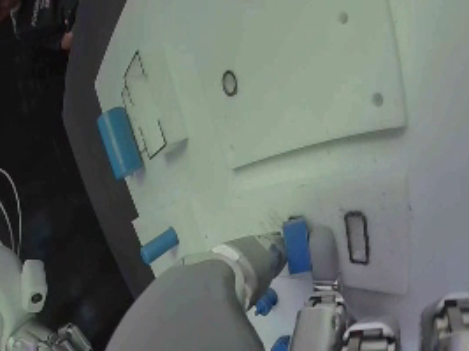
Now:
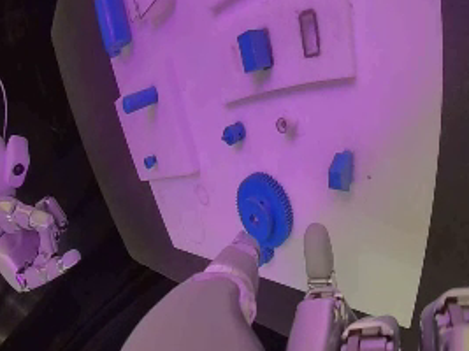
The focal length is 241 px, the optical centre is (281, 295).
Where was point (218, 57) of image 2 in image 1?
[244, 224]
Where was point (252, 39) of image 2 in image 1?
[288, 244]
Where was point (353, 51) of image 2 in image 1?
[408, 261]
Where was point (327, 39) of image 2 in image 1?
[378, 247]
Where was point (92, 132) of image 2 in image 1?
[111, 229]
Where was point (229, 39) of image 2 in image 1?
[256, 211]
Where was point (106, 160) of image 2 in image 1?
[127, 259]
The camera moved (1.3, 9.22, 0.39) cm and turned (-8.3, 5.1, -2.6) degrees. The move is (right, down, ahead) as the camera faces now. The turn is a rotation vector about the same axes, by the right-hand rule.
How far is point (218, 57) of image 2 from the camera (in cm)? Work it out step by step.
Same point in image 1: (244, 224)
Lens distortion: too large to triangulate
Estimated depth ≈ 16.0 cm
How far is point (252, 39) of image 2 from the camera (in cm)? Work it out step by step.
Same point in image 1: (288, 244)
Lens distortion: too large to triangulate
Estimated depth ≈ 12.1 cm
